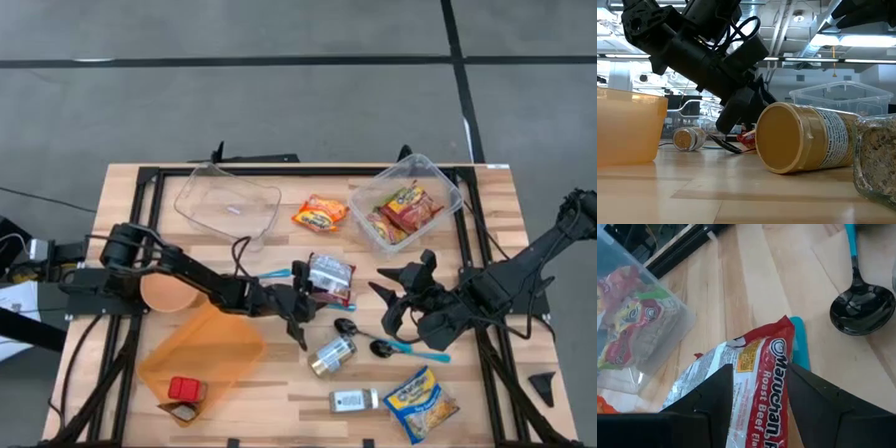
To be level with the ramen pack seen at column 752, row 389, the gripper must still advance 1.6 cm.
You point straight at the ramen pack seen at column 752, row 389 after moving 0.5 cm to the left and 2.1 cm down.
